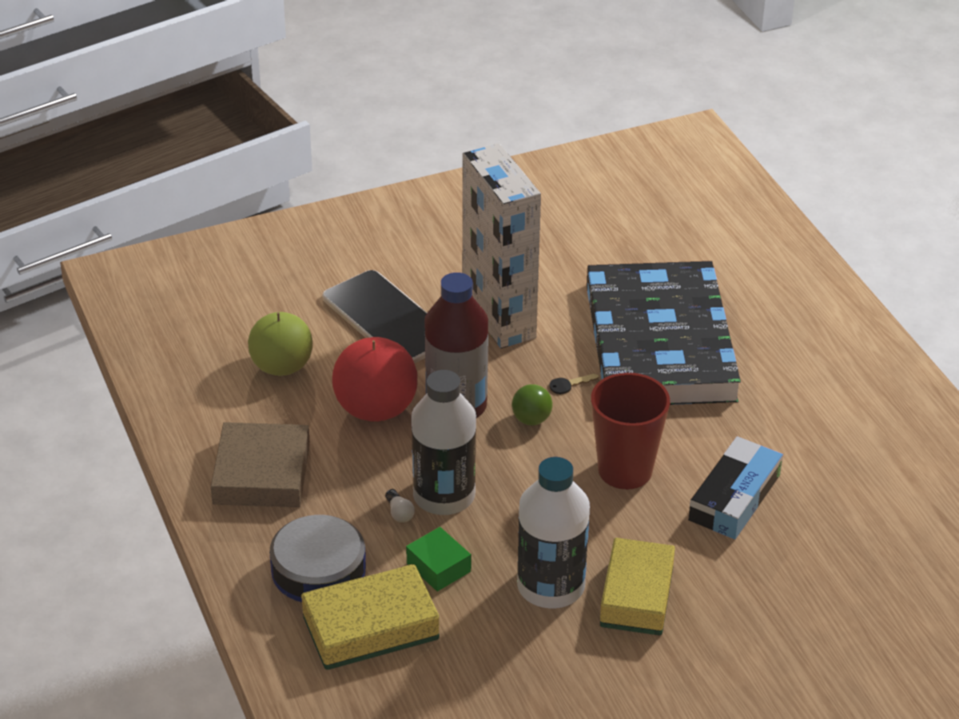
Could you figure out which of the surface at (630, 303) and the sponge at pixel (637, 586) is farther away?
My answer is the surface at (630, 303).
Could you estimate how far the block at pixel (439, 558) is from the camera, in feet?
The camera is 6.2 ft from the block at pixel (439, 558).
distance from the cup at pixel (628, 427) to the block at pixel (439, 558), in feet?
Roughly 0.7 ft.
Is the cup at pixel (628, 427) out past 4 ft from the camera? Return a boolean.
True
